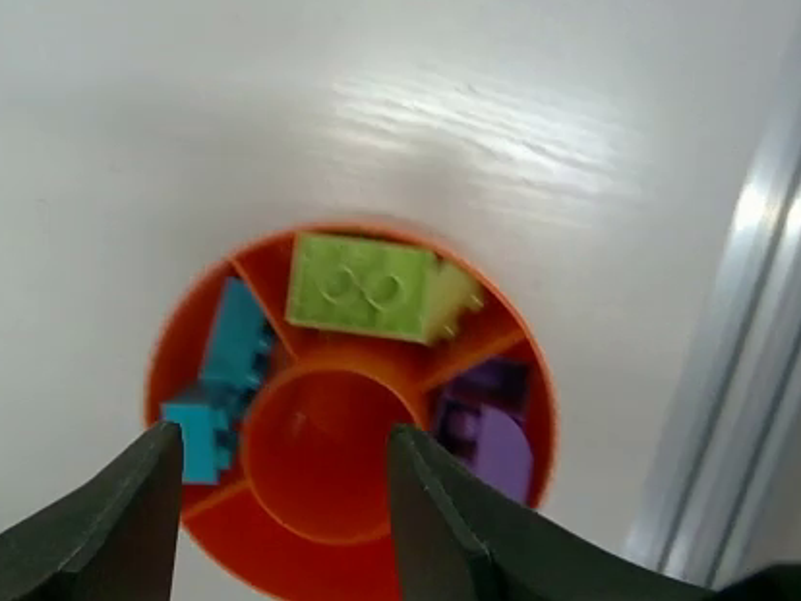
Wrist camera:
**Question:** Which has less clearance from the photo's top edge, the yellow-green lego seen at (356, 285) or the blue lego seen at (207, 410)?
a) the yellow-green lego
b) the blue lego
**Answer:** a)

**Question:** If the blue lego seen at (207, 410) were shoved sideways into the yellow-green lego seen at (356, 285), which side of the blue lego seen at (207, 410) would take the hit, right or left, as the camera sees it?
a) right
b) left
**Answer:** a)

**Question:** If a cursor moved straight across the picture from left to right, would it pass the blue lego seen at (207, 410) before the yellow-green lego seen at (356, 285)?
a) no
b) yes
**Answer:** b)

